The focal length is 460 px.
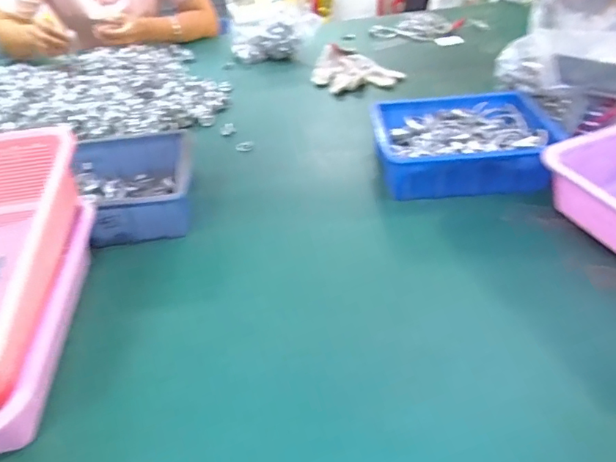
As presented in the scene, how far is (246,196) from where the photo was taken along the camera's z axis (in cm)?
68.3

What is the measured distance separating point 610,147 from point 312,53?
0.637 metres

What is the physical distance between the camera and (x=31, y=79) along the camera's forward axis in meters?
0.891

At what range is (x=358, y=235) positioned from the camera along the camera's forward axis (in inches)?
23.73

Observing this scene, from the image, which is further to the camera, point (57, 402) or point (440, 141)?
point (440, 141)

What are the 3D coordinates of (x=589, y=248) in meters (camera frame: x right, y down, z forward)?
(0.345, 0.022, 0.567)

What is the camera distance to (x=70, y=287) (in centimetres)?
47.7

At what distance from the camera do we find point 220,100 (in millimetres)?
891

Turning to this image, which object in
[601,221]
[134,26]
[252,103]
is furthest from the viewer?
[134,26]

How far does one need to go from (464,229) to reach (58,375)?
1.619ft

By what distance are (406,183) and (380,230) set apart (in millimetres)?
77

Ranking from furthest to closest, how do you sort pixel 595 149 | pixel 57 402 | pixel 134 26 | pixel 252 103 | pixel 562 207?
pixel 134 26 → pixel 252 103 → pixel 595 149 → pixel 562 207 → pixel 57 402

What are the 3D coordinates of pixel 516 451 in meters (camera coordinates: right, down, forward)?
(0.184, 0.194, 0.408)

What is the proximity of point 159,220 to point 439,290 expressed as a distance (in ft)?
1.180

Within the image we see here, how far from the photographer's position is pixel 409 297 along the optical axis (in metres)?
0.533

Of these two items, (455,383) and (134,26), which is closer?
(455,383)

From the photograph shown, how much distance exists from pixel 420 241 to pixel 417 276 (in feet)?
0.182

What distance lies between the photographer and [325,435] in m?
0.461

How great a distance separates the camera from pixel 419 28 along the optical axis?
3.609ft

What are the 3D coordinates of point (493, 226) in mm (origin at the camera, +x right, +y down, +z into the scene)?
(241, -6, 600)

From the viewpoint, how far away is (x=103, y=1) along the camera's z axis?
113.3 centimetres

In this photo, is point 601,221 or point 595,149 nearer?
point 601,221

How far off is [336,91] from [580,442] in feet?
2.310
